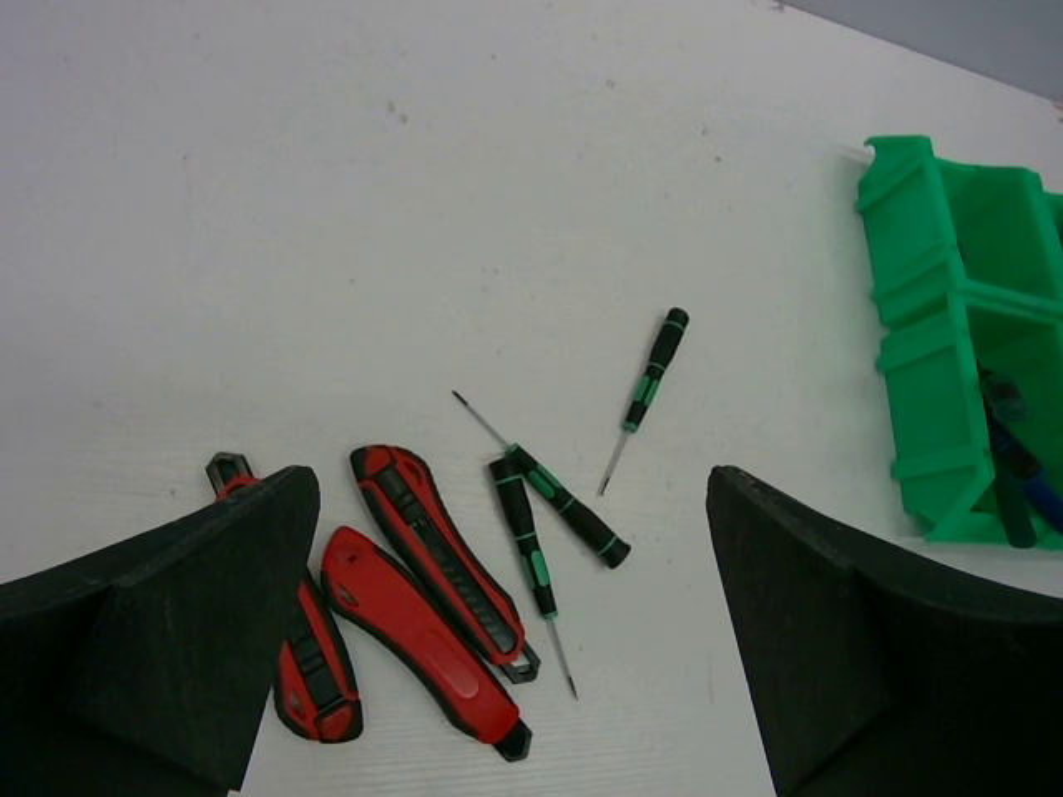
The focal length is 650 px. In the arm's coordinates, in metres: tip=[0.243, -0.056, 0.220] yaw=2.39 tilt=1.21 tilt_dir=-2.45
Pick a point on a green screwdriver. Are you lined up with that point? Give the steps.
Green screwdriver: at (507, 477)
Going straight down, the gripper lands at: (397, 552)
Gap right in the image: about 0.062 m
Gap up in the image: about 0.044 m
Image right, in the arm's axes = (cos(yaw), sin(yaw)) = (cos(2.39), sin(2.39)) = (-0.731, 0.683)
Image up, in the arm's axes = (-sin(yaw), cos(yaw)) = (-0.683, -0.731)
Move = gap right * image right + gap up * image up = 0.062 * (-0.731, 0.683) + 0.044 * (-0.683, -0.731) = (-0.075, 0.010) m
New position = tip + move = (0.243, -0.056) + (-0.075, 0.010) = (0.168, -0.046) m
Length of the move = sqrt((-0.075)^2 + 0.010^2) = 0.076 m
Lined up (within 0.02 m)? 0.076 >= 0.02, so no
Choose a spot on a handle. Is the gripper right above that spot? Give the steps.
Handle: at (676, 319)
Going straight down, the gripper lands at: (397, 552)
Gap right in the image: about 0.184 m
Gap up in the image: about 0.164 m
Image right, in the arm's axes = (cos(yaw), sin(yaw)) = (cos(2.39), sin(2.39)) = (-0.731, 0.683)
Image up, in the arm's axes = (-sin(yaw), cos(yaw)) = (-0.683, -0.731)
Move = gap right * image right + gap up * image up = 0.184 * (-0.731, 0.683) + 0.164 * (-0.683, -0.731) = (-0.247, 0.006) m
New position = tip + move = (0.243, -0.056) + (-0.247, 0.006) = (-0.004, -0.050) m
Length of the move = sqrt((-0.247)^2 + 0.006^2) = 0.247 m
Lined up (within 0.02 m)? 0.247 >= 0.02, so no
